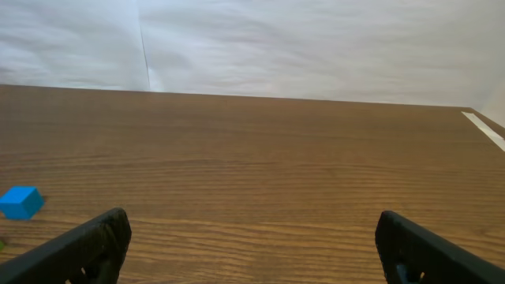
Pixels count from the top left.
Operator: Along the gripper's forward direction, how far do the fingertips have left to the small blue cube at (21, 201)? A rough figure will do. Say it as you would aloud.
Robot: One hundred forty-six millimetres.
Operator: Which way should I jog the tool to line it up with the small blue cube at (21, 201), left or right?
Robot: Left.
